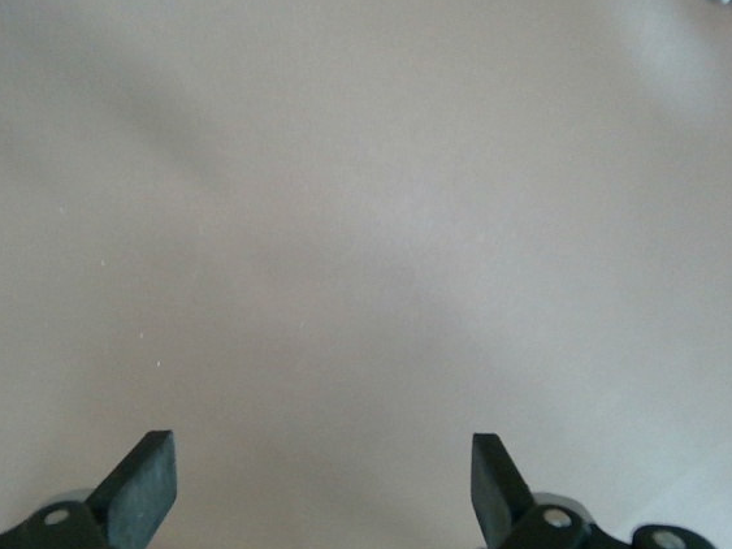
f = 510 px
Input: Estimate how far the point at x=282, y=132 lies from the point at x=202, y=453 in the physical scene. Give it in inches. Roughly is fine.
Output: Best guess: 10 inches.
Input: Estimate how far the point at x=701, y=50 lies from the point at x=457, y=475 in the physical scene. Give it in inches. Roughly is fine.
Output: Best guess: 16 inches.
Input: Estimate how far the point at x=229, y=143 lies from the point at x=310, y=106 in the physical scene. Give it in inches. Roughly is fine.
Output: Best guess: 2 inches.
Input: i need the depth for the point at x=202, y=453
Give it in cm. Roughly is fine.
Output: Maybe 41 centimeters.
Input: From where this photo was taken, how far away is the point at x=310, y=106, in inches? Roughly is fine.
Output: 13 inches from the camera.
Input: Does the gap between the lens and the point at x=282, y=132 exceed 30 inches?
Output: no
